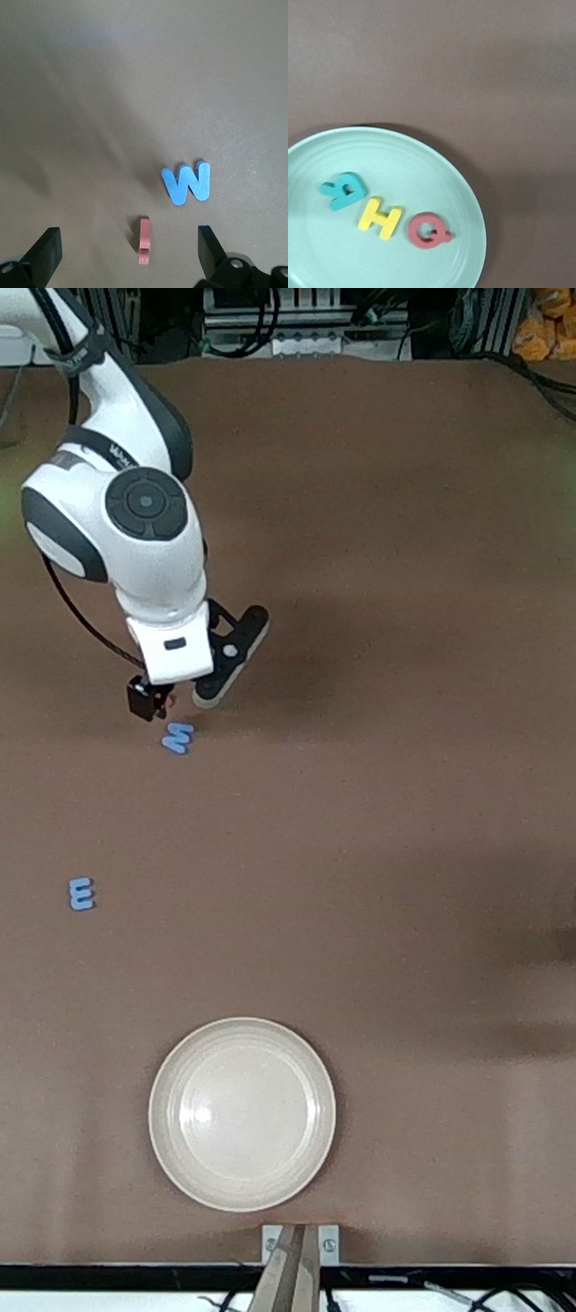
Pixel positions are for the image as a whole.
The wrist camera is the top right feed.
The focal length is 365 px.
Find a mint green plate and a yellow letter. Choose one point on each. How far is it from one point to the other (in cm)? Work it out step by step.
Mint green plate: at (288, 280), depth ≈ 33.4 cm
Yellow letter: at (379, 218), depth ≈ 31.2 cm
Gap in the image plane ≈ 10.4 cm
Depth gap = 33.4 - 31.2 = 2.2 cm
Total distance = √(gap in the image plane² + depth gap²) = √(10.4² + 2.2²) = 10.6 cm
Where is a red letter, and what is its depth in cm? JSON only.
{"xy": [430, 233], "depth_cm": 32.0}
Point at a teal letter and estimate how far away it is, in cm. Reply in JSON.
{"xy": [343, 192], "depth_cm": 30.7}
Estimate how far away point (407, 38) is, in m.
0.274
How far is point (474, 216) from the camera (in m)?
0.298
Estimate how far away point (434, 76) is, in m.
0.283
